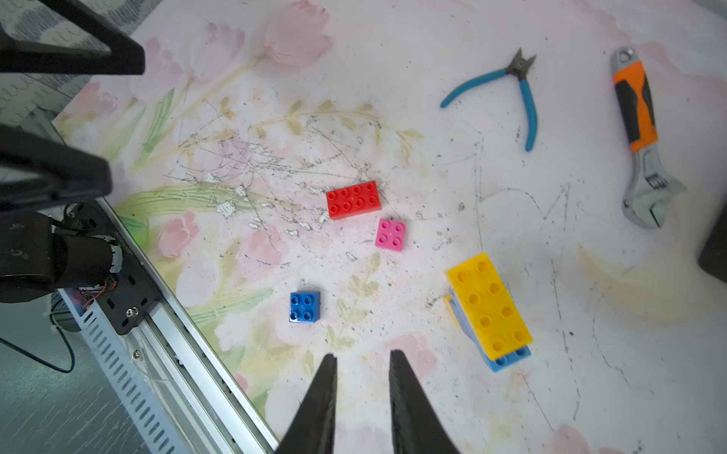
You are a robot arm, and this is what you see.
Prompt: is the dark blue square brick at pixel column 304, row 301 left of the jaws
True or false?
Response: true

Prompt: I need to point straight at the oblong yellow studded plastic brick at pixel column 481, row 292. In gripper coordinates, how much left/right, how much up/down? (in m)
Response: The gripper should go 0.087 meters right and 0.037 meters down.

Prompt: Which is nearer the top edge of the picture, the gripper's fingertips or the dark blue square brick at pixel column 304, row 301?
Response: The dark blue square brick at pixel column 304, row 301 is nearer the top of the picture than the gripper's fingertips.

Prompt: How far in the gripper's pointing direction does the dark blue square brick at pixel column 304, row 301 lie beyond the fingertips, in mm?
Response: Close to 164 millimeters.

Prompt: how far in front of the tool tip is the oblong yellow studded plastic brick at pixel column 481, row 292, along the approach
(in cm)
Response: Approximately 8.3 centimeters.

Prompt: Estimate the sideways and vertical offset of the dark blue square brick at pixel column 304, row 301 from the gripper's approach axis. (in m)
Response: The alignment correction needed for the dark blue square brick at pixel column 304, row 301 in the gripper frame is 0.067 meters left and 0.123 meters down.

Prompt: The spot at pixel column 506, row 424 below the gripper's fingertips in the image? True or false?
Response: True.

